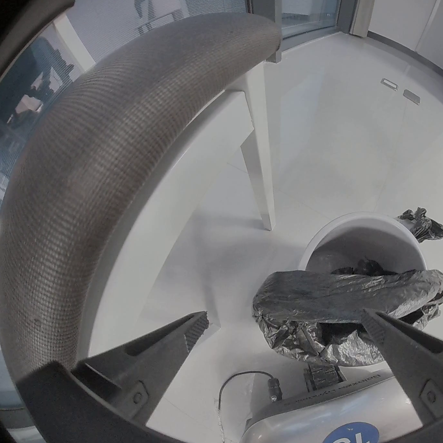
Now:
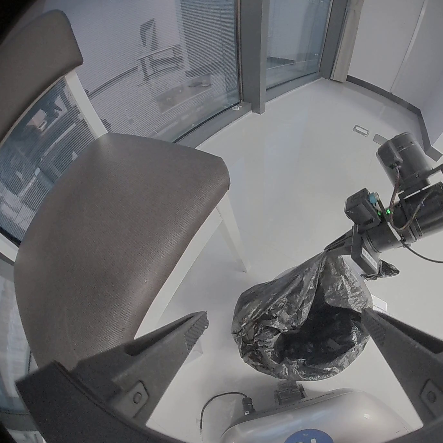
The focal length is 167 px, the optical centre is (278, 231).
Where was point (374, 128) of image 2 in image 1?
[402, 83]
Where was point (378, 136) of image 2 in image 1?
[408, 92]
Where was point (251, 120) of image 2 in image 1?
[267, 69]
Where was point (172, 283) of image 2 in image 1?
[166, 226]
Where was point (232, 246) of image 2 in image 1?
[258, 188]
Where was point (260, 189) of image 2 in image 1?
[282, 138]
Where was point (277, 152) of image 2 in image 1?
[298, 100]
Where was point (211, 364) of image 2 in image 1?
[230, 340]
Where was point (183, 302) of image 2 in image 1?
[197, 268]
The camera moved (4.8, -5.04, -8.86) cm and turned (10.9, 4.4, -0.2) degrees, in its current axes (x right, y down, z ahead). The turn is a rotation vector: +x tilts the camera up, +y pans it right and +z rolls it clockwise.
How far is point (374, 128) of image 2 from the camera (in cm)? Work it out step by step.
Match in image 1: (402, 83)
Lens distortion: too large to triangulate
Depth ≈ 110.4 cm
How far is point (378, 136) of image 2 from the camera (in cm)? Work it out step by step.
Match in image 1: (408, 92)
Lens distortion: too large to triangulate
Depth ≈ 104.3 cm
